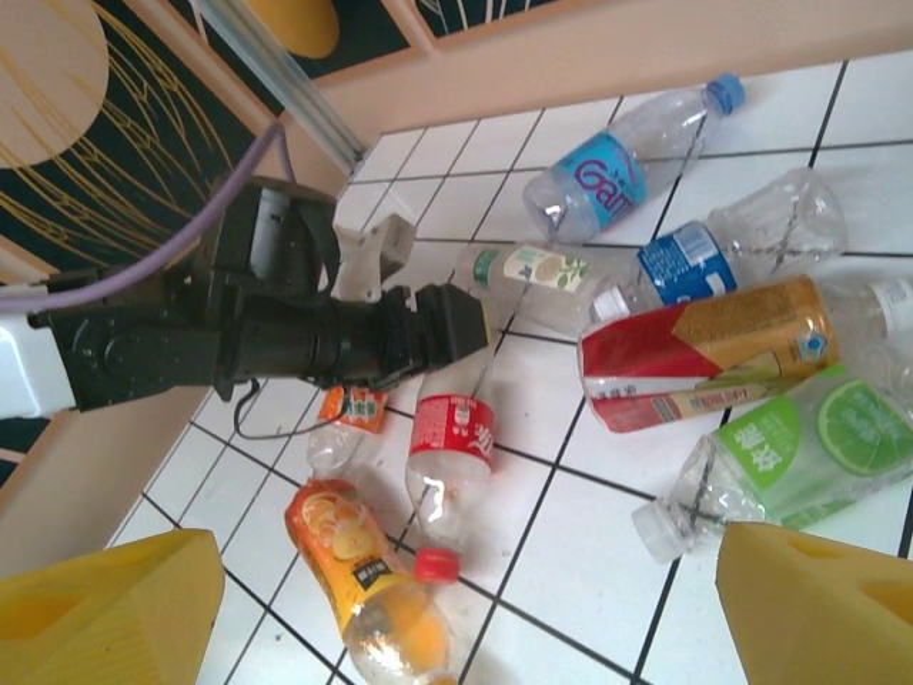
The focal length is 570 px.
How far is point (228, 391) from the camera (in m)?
0.326
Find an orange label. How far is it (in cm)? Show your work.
Location: (337, 535)
Edge pixels: (310, 566), (377, 523)
Span in pixels = √((377 − 310)² + (566 − 523)²) = 80 px
True span ≈ 5.6 cm
Depth = focal length × true span ÷ span in pixels = 570 × 5.6 ÷ 80 = 39.9 cm
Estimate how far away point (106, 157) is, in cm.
67.9
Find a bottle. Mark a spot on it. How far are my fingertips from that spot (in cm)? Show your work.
Where the fingertips would meet: pixel (468, 556), depth ≈ 9.3 cm
Bottle: pixel (632, 160), depth ≈ 45.0 cm
Ahead = object depth − fingertip depth = 45.0 − 9.3 = 35.7 cm
Right of the fingertips ≈ 14.0 cm
Down from the fingertips ≈ -18.5 cm
Distance = √(ahead² + right² + down²) = √(35.7² + 14.0² + (-18.5)²) = 42.6 cm
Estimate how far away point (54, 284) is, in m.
0.295
